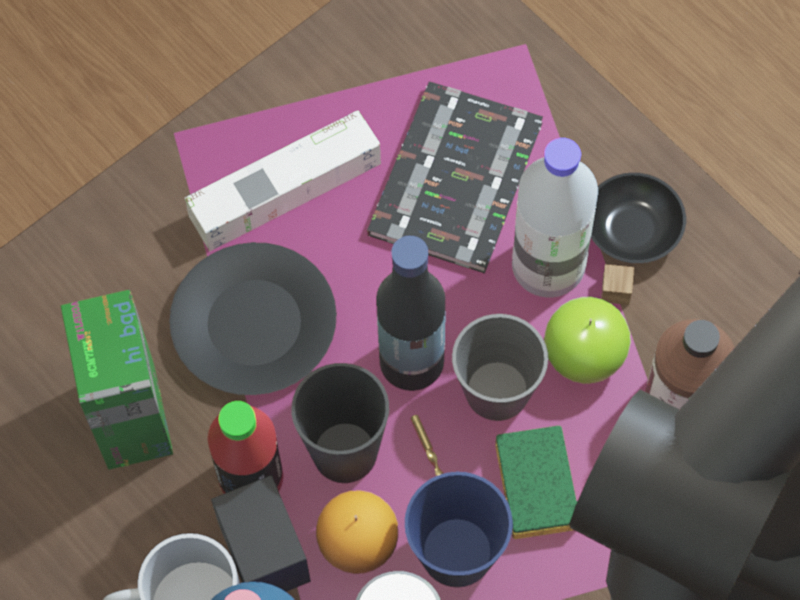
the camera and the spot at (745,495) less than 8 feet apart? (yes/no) Yes
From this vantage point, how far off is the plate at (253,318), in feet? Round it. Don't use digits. Six feet
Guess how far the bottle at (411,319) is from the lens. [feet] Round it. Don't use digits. Six feet
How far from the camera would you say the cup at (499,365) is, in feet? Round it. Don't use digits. Six feet
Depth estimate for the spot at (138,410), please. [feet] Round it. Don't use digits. Six feet
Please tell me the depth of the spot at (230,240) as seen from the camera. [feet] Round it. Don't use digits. Six feet
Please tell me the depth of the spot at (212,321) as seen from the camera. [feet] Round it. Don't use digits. Six feet
